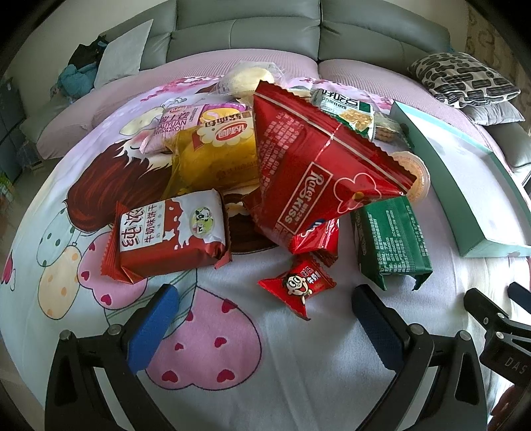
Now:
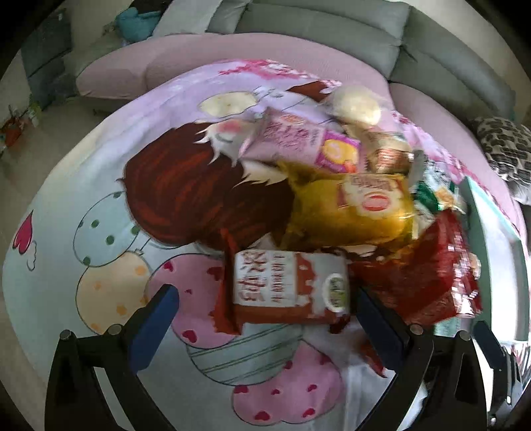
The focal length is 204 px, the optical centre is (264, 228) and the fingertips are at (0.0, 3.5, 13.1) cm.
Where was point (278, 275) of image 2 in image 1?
[151, 220]
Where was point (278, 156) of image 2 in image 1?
[165, 140]
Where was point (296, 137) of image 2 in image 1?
[179, 120]
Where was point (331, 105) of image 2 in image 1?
[224, 89]
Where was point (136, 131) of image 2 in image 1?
[77, 166]
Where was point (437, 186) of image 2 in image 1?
[342, 110]
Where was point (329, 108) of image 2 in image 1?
[224, 91]
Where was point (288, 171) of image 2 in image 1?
[173, 148]
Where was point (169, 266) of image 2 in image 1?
[92, 247]
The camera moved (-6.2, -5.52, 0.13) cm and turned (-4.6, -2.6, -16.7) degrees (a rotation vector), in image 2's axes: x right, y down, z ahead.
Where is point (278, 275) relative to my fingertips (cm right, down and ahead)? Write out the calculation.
In image 1: (151, 220)
Lens distortion: too large to triangulate
Depth by eye ≈ 10.4 cm
Right of the camera = (x - centre x) · depth / focal length = (278 - 264) · 10.4 / 204 = 0.7 cm
Down from the camera = (y - centre y) · depth / focal length = (275 - 228) · 10.4 / 204 = 2.4 cm
From the fingertips = (right, down, depth) - fingertips = (0.7, 2.4, 10.4) - (0.0, 3.5, 13.1) = (0.7, -1.1, -2.7) cm
Between the fingers? maybe
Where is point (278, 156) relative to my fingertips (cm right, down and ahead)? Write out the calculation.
In image 1: (165, 140)
Lens distortion: too large to triangulate
Depth by eye ≈ 14.7 cm
Right of the camera ≈ 1.0 cm
Down from the camera ≈ -5.4 cm
From the fingertips = (right, down, depth) - fingertips = (1.0, -5.4, 14.7) - (0.0, 3.5, 13.1) = (1.0, -8.9, 1.6) cm
Between the fingers? no
